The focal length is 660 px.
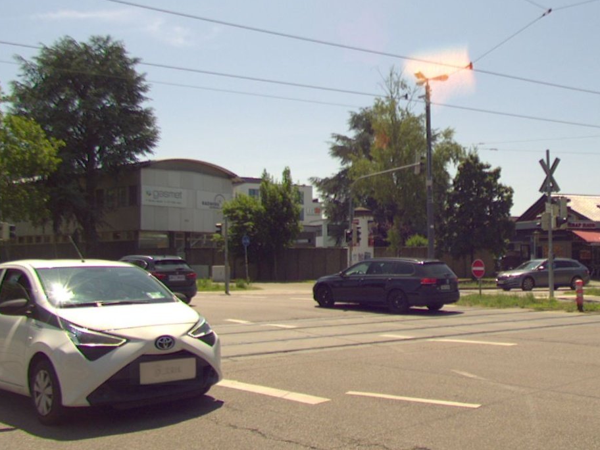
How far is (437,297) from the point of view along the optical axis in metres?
16.2

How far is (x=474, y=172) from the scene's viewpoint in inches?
1635

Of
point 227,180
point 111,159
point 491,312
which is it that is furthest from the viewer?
point 227,180

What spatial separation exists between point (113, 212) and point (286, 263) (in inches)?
627

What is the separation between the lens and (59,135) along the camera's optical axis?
161 ft

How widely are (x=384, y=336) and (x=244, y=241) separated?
33188 mm

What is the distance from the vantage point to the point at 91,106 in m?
49.4

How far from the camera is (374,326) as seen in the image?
14.5 metres

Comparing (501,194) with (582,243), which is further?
(582,243)

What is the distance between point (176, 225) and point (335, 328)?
4244 cm

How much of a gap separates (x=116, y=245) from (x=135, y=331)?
58.6 meters

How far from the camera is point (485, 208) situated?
131ft

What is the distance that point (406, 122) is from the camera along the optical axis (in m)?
44.0

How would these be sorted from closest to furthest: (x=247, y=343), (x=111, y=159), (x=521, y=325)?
1. (x=247, y=343)
2. (x=521, y=325)
3. (x=111, y=159)

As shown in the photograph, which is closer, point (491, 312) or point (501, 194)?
point (491, 312)

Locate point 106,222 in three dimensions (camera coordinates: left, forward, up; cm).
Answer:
(1520, 5553, 20)

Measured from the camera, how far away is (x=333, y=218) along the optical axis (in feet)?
232

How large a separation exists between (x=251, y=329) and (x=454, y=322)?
4.59 metres

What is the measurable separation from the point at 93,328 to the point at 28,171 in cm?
4085

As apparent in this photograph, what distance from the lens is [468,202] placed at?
4014cm

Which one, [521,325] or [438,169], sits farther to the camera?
[438,169]

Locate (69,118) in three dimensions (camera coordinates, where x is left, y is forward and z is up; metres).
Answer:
(16.03, 49.49, 7.30)

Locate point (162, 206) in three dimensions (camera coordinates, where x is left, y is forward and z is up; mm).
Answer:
(10731, 54678, 1422)
